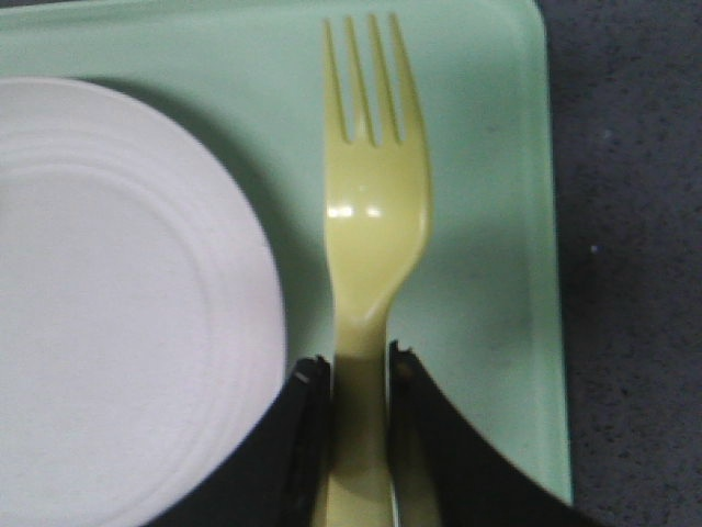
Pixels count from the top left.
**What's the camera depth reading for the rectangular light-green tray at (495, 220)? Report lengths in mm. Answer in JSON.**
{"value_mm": 237}

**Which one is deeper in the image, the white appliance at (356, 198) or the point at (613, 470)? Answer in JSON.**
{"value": null}

